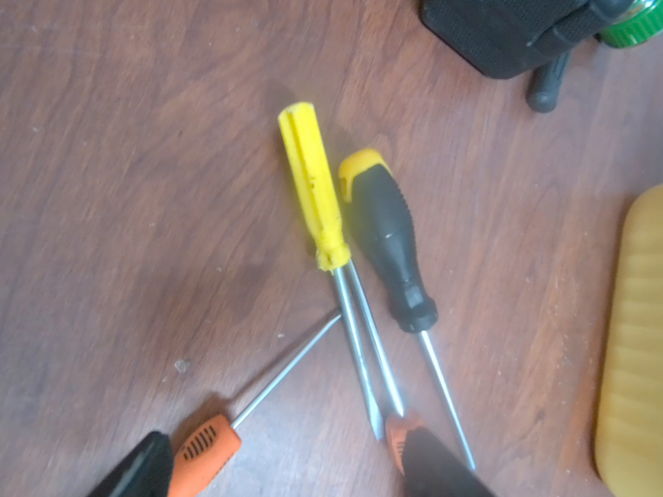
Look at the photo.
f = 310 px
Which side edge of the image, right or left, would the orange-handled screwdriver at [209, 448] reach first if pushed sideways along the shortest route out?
Left.
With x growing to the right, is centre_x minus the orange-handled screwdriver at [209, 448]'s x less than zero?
No.
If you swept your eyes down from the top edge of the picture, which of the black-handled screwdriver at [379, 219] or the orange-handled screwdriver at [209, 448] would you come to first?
The black-handled screwdriver.
